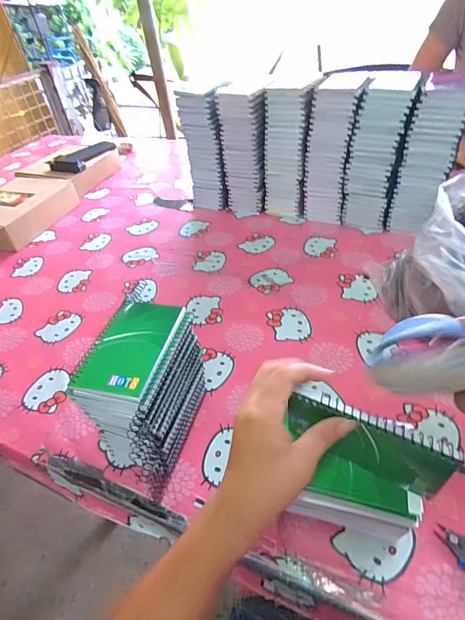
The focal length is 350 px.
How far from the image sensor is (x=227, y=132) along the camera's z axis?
795 millimetres

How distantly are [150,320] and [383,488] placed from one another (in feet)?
0.981

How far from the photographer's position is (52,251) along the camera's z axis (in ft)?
2.877

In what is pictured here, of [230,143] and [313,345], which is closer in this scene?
[313,345]

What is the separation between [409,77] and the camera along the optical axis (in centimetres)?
68.8

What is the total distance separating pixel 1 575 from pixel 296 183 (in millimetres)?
1498

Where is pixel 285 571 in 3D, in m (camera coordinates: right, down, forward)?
(0.055, 0.272, 0.362)

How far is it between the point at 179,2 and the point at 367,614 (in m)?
2.661

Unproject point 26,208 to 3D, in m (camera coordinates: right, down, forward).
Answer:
(-0.536, -0.264, 0.907)

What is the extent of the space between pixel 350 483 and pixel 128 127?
7.897ft

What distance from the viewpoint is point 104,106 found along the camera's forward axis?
6.274 ft

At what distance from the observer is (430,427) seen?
460 millimetres

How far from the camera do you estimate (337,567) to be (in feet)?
1.183

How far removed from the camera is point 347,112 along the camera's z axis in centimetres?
69.3

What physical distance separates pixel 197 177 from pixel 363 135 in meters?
0.414

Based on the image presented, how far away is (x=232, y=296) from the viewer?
69.2cm

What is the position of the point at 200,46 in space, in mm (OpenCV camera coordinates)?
(-203, -1674, 2212)

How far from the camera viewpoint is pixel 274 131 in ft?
2.523

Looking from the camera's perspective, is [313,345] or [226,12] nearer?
[313,345]

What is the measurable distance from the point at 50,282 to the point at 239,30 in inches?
81.86

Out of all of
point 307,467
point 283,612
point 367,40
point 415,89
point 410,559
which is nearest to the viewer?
point 307,467

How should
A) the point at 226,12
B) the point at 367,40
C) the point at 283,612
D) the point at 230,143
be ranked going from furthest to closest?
the point at 226,12 > the point at 367,40 > the point at 230,143 > the point at 283,612

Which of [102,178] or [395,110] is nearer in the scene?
[395,110]
